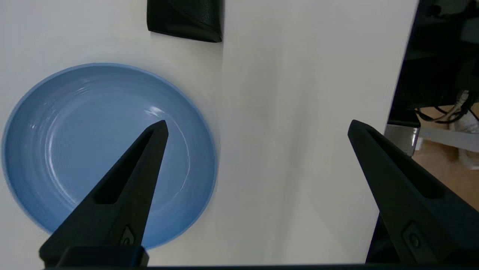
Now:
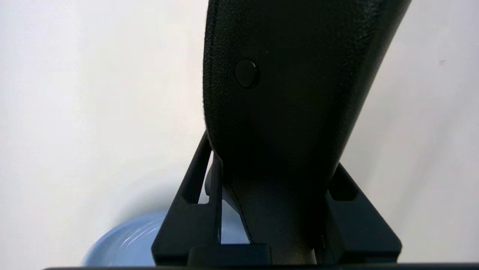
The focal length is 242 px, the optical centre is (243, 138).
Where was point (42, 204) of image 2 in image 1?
out of view
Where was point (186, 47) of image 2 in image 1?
out of view
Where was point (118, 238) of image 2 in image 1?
[36, 117]
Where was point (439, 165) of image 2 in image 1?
[271, 20]
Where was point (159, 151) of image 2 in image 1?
[65, 36]
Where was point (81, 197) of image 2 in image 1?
out of view
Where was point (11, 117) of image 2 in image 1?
out of view
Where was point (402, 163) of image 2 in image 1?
[248, 21]
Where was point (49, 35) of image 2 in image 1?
out of view
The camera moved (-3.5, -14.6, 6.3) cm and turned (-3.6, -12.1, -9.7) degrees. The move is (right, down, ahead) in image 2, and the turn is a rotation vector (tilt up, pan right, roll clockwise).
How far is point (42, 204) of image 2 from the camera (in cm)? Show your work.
In image 1: out of view, so can't triangulate
Estimated depth ≈ 21.9 cm
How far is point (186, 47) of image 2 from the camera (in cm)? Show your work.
In image 1: out of view, so can't triangulate
Estimated depth ≈ 16.2 cm
